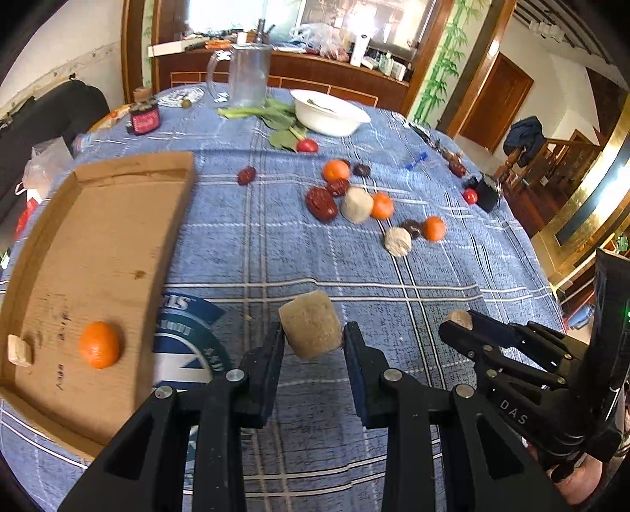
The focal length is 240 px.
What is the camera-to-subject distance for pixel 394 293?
229 millimetres

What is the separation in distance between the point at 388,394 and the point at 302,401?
10.6 cm

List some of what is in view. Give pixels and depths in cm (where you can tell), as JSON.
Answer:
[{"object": "red-labelled jar", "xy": [144, 116], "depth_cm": 28.8}, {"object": "white bowl", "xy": [329, 114], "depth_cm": 33.5}, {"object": "cardboard tray", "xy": [118, 236], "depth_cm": 19.2}, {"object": "glass pitcher", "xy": [246, 75]}]

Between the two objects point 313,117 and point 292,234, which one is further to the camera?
point 313,117

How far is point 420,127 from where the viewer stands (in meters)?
0.57

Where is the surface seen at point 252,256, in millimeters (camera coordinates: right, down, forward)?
(-57, -8, 219)

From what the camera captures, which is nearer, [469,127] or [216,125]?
[216,125]

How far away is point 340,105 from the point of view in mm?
414

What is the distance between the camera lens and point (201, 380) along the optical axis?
0.15 meters

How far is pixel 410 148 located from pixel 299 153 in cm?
29.3

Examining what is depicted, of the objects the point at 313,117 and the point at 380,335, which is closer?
the point at 380,335

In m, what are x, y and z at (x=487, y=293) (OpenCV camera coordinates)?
(0.230, 0.038, 0.260)

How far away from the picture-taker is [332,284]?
0.22m

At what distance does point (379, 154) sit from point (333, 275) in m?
0.29

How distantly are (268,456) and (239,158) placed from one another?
0.34 m

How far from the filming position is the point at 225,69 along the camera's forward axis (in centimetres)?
71.9

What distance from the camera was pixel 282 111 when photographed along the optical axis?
398 mm

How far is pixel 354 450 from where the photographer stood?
13.8 cm
